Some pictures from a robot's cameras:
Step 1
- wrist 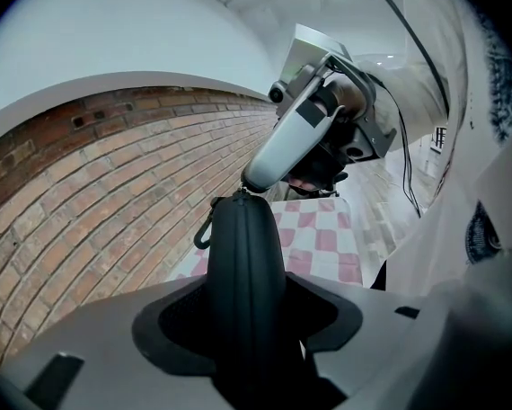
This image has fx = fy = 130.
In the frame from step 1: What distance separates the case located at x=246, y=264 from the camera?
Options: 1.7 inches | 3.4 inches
3.4 inches

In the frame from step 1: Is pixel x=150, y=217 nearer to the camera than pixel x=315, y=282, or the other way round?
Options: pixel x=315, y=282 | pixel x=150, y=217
pixel x=315, y=282

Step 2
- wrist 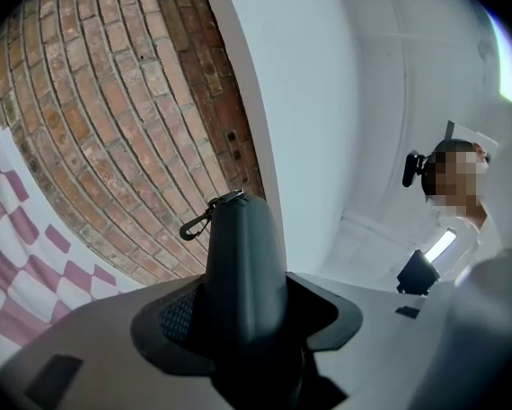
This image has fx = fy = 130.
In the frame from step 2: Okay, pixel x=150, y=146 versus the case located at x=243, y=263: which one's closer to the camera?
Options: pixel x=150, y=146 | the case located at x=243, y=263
the case located at x=243, y=263

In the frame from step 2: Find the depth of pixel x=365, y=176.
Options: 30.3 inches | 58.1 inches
58.1 inches

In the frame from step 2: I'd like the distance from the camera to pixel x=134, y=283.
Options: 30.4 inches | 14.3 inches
14.3 inches

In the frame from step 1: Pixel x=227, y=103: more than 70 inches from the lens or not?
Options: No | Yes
No

